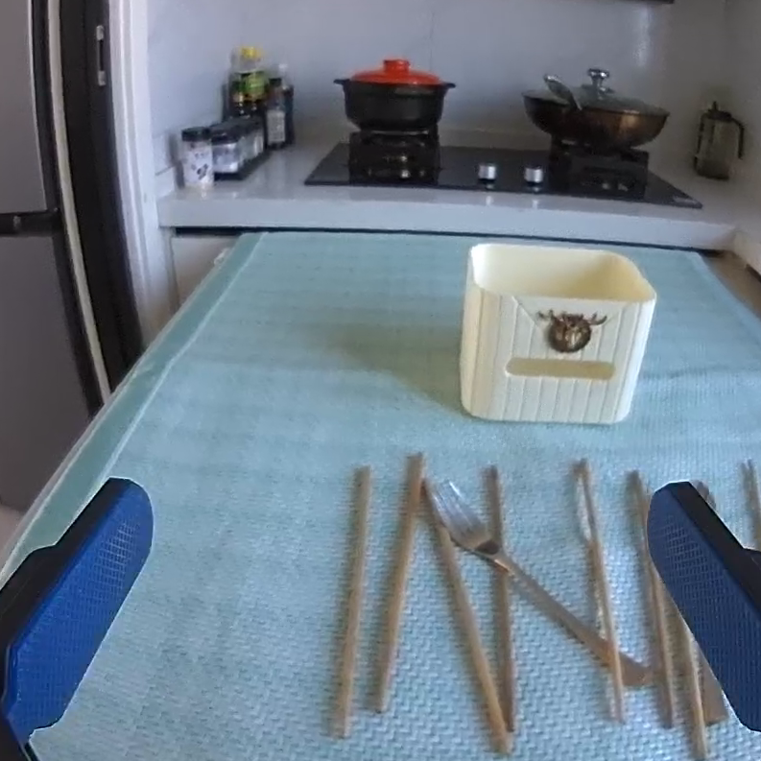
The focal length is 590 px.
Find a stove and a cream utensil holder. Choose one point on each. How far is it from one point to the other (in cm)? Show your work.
Stove: at (377, 159), depth ≈ 115.2 cm
Cream utensil holder: at (553, 342), depth ≈ 48.1 cm
Gap across the image ≈ 37.3 cm
Depth gap = 115.2 - 48.1 = 67.1 cm
Straight-line distance = √(gap across the image² + depth gap²) = √(37.3² + 67.1²) = 76.8 cm
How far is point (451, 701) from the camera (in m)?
0.28
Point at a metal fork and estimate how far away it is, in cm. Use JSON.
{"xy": [467, 528], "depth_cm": 40.2}
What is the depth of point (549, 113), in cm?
109.4
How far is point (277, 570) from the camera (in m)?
0.36
